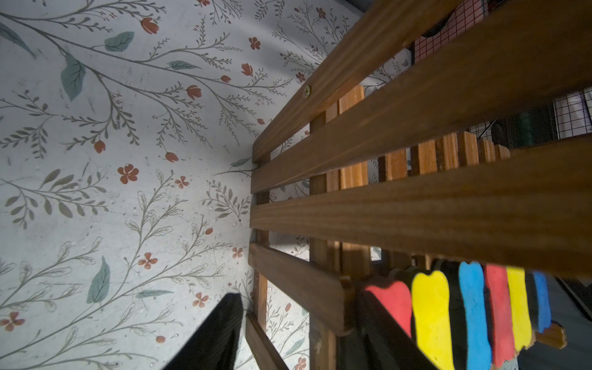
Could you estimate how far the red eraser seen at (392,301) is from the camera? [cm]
10.6 centimeters
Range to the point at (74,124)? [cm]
18.2 centimeters
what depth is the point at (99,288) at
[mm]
176 millimeters
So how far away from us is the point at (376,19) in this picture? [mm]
87 millimeters
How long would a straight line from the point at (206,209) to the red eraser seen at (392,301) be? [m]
0.189 meters
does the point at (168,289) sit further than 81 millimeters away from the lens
yes
